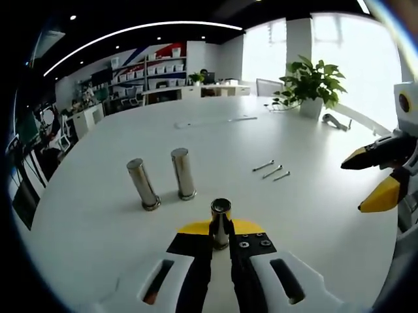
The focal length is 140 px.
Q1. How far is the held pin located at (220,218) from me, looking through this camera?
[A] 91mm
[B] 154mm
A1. A

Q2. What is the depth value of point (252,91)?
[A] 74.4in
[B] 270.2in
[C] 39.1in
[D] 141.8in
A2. D

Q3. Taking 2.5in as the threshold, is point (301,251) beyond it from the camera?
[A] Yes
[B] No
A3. A

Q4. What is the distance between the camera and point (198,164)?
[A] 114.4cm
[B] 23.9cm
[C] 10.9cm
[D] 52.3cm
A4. B

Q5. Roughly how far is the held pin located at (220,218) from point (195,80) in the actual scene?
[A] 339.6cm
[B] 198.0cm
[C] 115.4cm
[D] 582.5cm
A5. A

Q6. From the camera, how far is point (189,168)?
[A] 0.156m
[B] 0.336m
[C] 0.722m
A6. A

